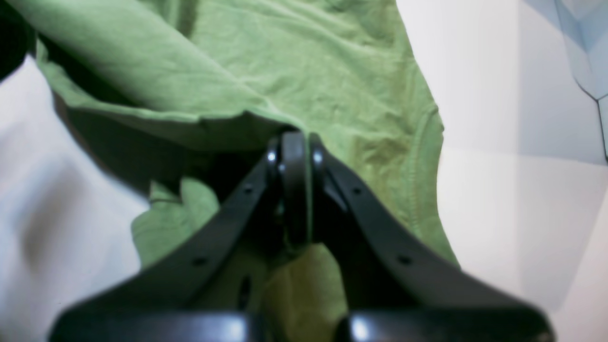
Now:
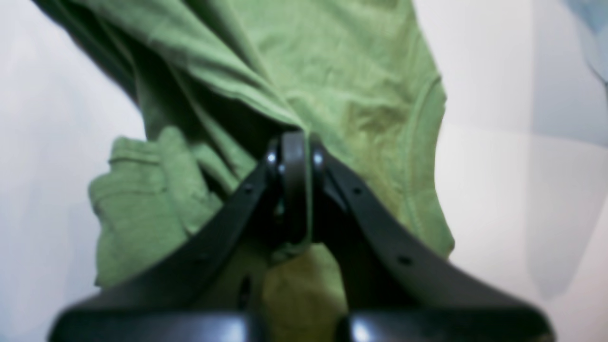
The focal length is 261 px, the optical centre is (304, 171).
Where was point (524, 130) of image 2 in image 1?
[520, 155]
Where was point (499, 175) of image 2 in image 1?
[500, 199]
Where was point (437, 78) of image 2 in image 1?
[434, 109]
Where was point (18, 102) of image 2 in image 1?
[60, 149]
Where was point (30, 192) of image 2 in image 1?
[70, 231]
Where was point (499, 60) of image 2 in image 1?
[492, 89]
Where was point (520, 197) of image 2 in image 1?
[521, 220]
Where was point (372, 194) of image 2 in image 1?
on the gripper
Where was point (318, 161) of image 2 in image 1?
on the gripper
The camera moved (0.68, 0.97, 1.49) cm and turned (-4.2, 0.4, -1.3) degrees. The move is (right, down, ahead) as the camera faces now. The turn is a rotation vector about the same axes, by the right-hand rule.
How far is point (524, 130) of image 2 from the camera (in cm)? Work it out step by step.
Same point in image 1: (520, 155)
Lens distortion: small
Corrected for the turn = (520, 155) rotated by (4.2, -0.4, 1.3) degrees = (519, 141)
Parallax in y = 141 - 130 = 11 px
Pixels from centre = 141 - 171 = -30 px
Depth = (focal length * move down - pixels from centre * move ahead) / parallax = (261 * 0.97 - (-30) * 1.49) / 11 = (253.17 - (-44.7)) / 11 = 297.87 / 11 = 27.1 cm
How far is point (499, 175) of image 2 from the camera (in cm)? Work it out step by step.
Same point in image 1: (500, 199)
Lens distortion: small
Corrected for the turn = (500, 199) rotated by (4.2, -0.4, 1.3) degrees = (496, 184)
Parallax in y = 184 - 175 = 9 px, too small to triangulate
Depth by eye ~ 24.4 cm
